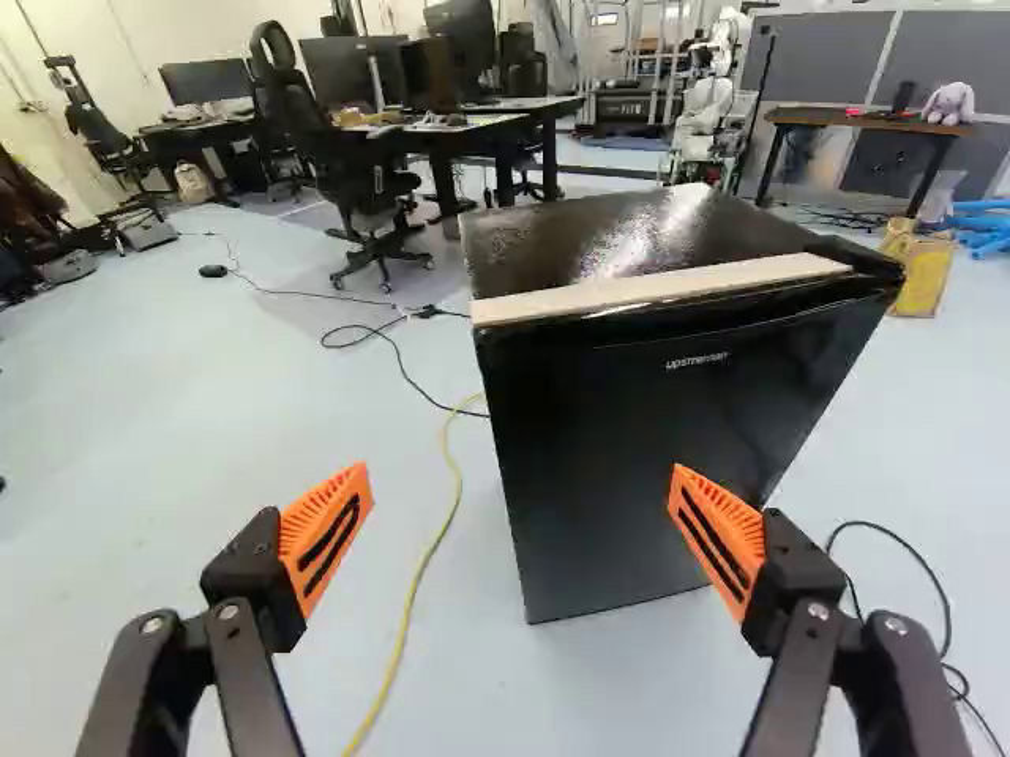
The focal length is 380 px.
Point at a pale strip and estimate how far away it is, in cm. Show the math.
Location: (663, 290)
Edges: (470, 312), (842, 263)
Size in pixels = √((842 − 470)² + (312 − 263)²) = 375 px
Real size ≈ 42.6 cm
Distance = focal length × real size / size in pixels = 380 × 42.6 / 375 = 43.2 cm
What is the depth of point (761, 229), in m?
0.516
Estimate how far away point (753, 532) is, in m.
0.132
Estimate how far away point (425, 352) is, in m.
1.770
